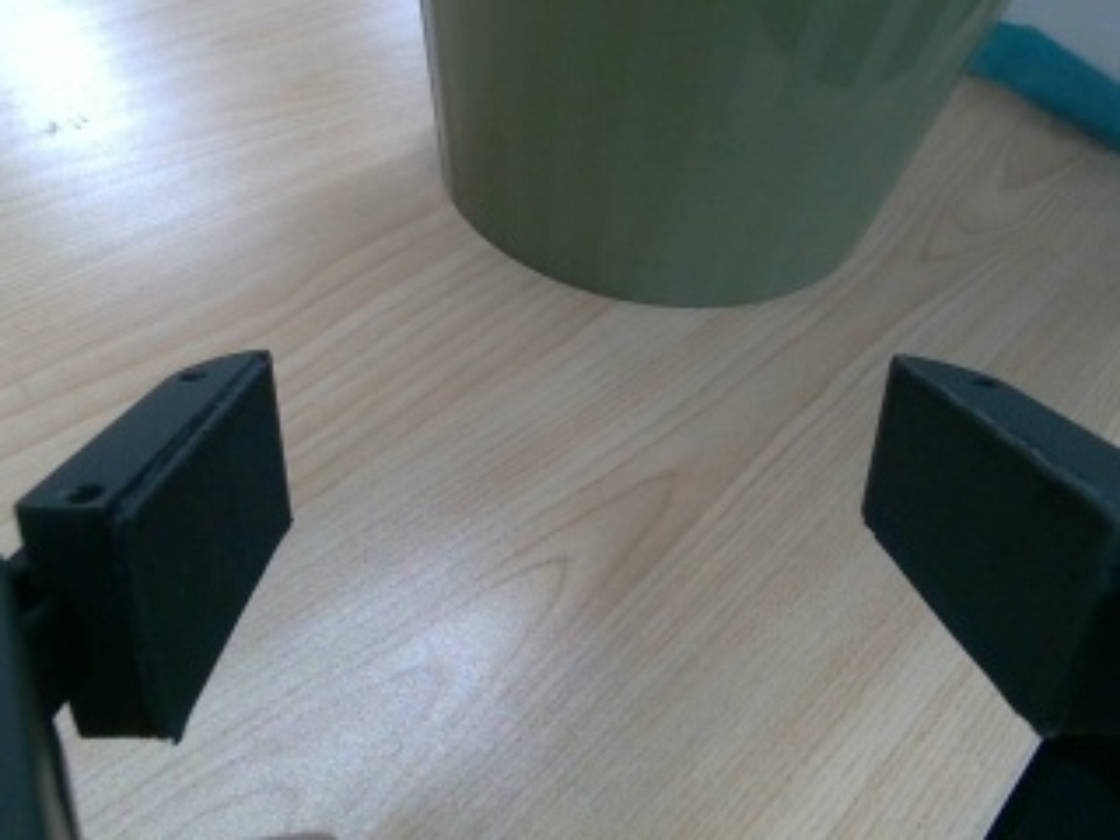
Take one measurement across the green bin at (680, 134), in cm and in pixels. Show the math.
True size ~ 14.5 cm
Opposite edges: (442, 152), (911, 152)
Apparent size = 911 - 442 = 469 px
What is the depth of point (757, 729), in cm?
16.2
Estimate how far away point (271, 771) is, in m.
0.15
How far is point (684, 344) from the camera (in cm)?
23.4
